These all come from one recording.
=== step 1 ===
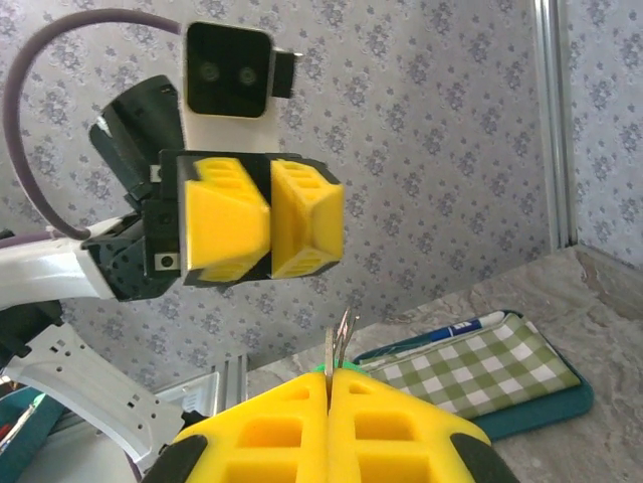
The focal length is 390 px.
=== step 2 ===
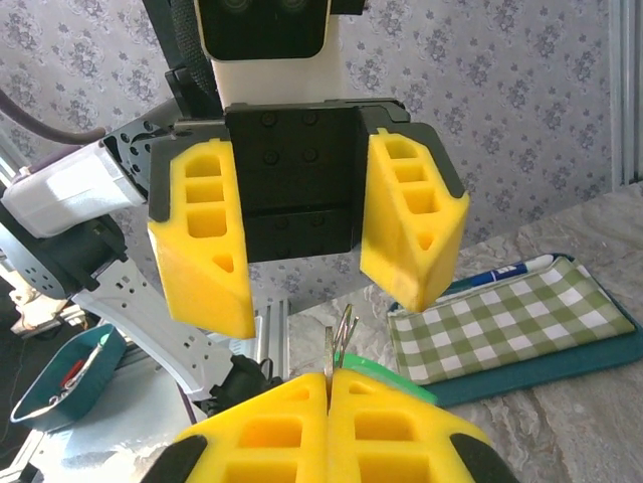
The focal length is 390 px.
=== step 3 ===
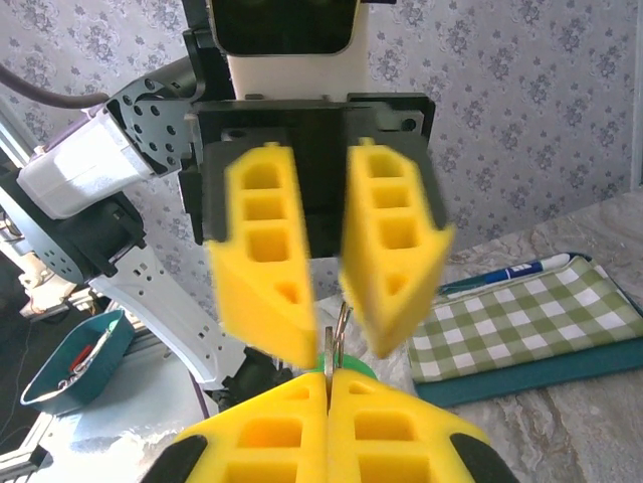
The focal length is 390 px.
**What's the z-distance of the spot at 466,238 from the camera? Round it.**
~32 inches.

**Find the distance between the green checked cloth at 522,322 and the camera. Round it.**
~22 inches.

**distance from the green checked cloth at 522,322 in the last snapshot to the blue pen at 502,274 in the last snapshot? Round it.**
~4 inches.

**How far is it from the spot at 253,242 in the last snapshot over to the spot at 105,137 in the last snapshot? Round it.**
~9 inches.

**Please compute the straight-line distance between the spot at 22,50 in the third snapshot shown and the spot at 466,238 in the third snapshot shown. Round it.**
~33 inches.

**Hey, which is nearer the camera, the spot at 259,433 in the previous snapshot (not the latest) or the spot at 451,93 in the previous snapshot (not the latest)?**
The spot at 259,433 in the previous snapshot (not the latest).

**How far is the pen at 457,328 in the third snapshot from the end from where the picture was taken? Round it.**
~26 inches.

